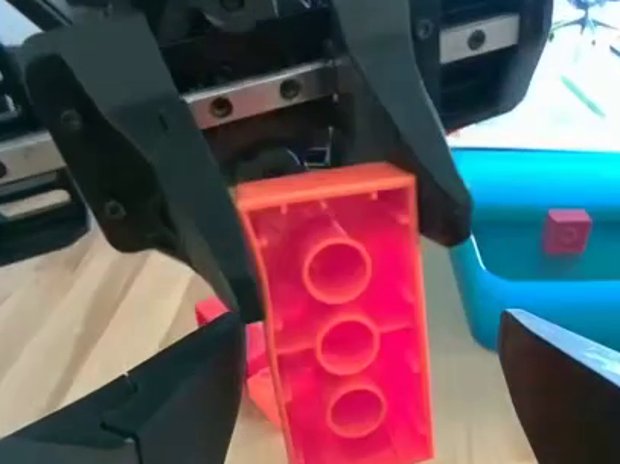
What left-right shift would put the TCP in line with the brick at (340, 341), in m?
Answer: Best guess: 0.010 meters left.
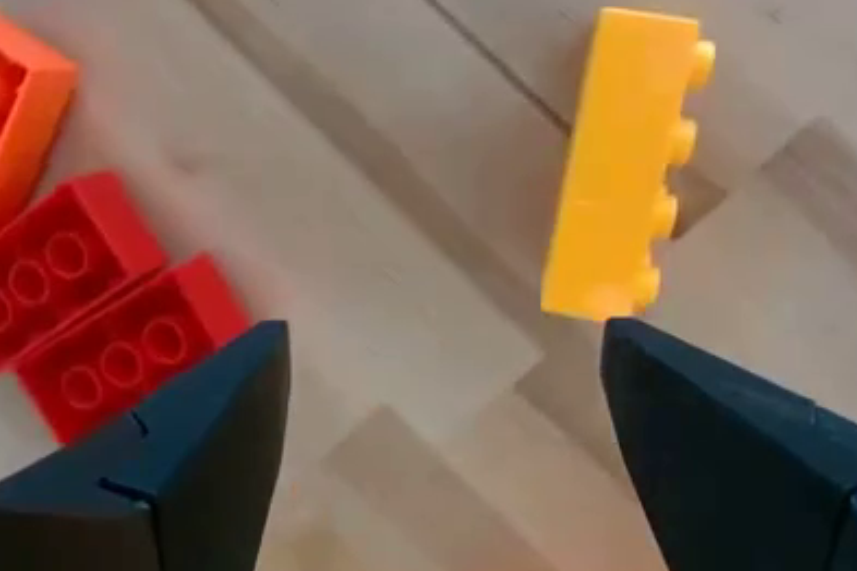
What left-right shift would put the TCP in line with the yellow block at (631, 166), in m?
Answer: Best guess: 0.037 meters right.
